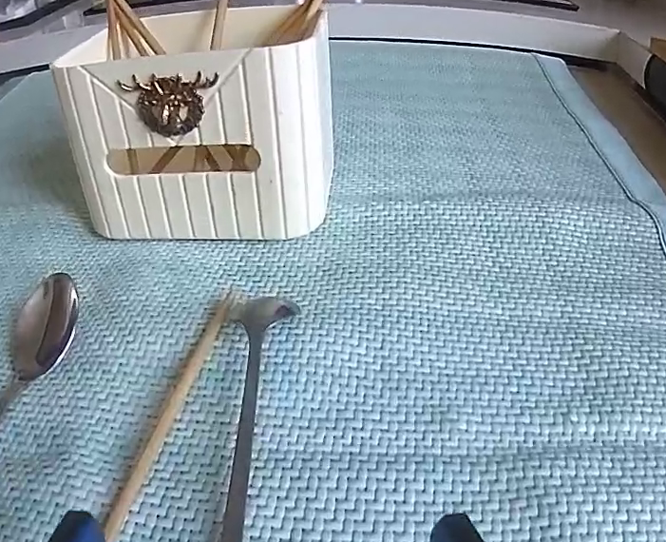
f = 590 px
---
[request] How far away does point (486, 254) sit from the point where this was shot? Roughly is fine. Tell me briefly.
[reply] That's 0.36 meters.
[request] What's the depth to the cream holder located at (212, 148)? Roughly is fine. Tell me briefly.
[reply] Approximately 0.33 meters.
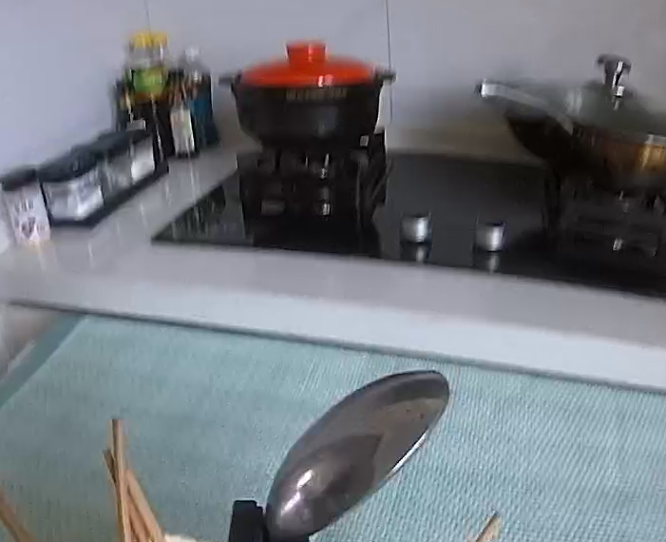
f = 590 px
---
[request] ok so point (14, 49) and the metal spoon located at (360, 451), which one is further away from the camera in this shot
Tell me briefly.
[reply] Probably point (14, 49).
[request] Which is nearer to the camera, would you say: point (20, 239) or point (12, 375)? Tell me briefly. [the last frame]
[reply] Point (12, 375), by the look of it.
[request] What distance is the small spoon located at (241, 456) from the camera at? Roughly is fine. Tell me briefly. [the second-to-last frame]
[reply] I'd say 0.23 meters.
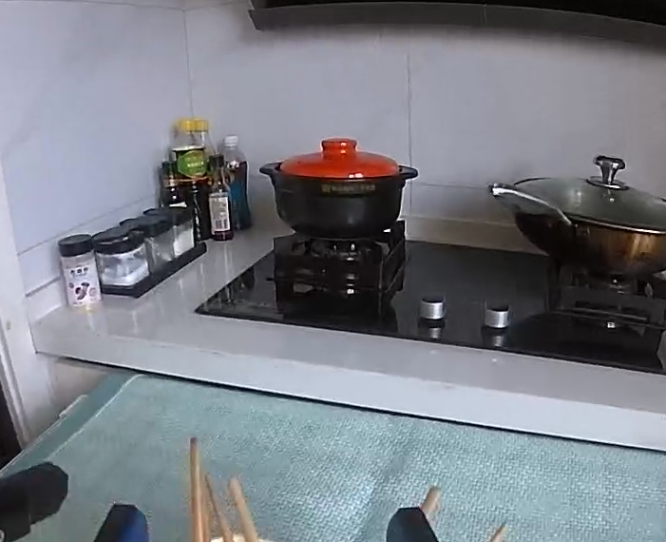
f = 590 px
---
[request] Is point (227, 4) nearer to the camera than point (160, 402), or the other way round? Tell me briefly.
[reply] Point (160, 402) sits closer.
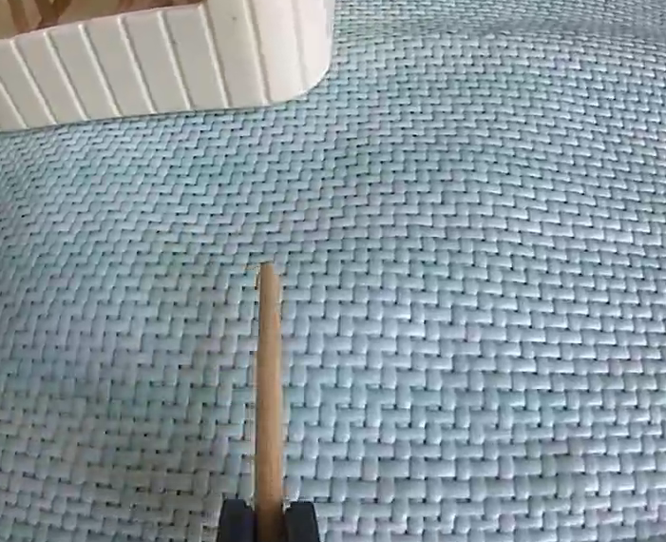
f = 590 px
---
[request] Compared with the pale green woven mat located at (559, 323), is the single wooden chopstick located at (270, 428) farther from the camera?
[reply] No
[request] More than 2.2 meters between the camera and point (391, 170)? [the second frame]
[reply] No
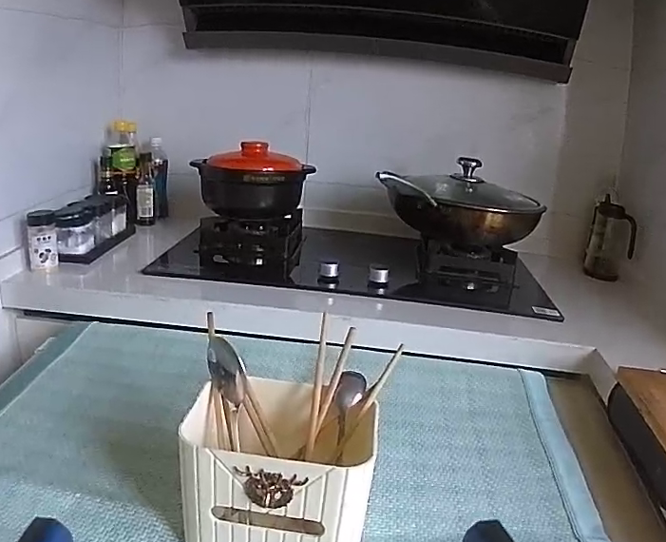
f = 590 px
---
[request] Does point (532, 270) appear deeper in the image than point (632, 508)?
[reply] Yes
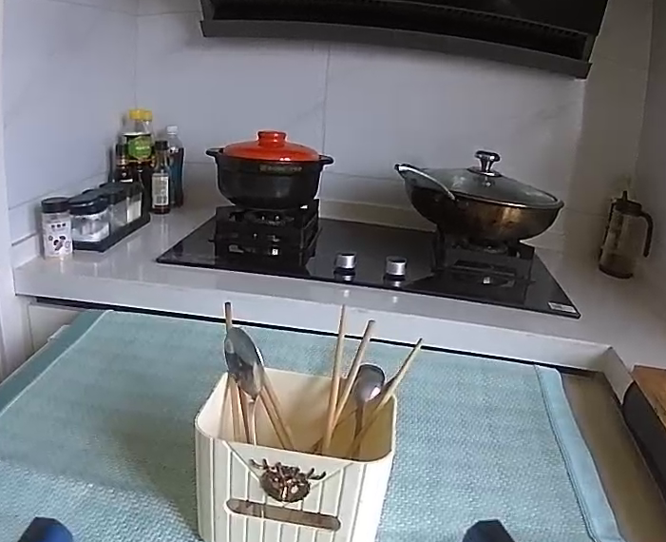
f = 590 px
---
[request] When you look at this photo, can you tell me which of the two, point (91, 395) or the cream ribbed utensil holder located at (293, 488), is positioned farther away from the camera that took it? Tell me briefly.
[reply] My answer is point (91, 395).
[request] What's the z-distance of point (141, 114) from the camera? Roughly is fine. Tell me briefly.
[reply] I'd say 1.33 meters.
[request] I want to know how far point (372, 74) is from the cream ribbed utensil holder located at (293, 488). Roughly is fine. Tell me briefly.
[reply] Around 1.13 meters.
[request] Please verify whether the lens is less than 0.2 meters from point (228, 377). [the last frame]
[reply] No
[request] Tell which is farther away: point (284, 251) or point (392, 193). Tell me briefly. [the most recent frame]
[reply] Point (392, 193) is the more distant one.
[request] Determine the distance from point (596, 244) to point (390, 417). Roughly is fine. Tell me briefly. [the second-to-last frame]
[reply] ~0.84 meters
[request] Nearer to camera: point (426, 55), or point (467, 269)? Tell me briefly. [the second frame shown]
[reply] Point (467, 269) is the nearer one.
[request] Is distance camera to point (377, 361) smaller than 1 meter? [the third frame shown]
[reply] Yes
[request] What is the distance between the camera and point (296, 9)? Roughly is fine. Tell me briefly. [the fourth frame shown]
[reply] Depth: 0.18 meters.
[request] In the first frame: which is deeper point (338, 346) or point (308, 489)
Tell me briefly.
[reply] Probably point (338, 346).
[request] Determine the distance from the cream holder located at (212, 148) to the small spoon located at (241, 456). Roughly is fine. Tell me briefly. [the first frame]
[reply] Roughly 0.18 meters.
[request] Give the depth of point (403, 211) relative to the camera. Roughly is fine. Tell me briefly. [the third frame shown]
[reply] I'd estimate 1.21 meters.
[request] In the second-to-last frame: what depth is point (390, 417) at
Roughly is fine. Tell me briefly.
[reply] Roughly 0.74 meters from the viewpoint.
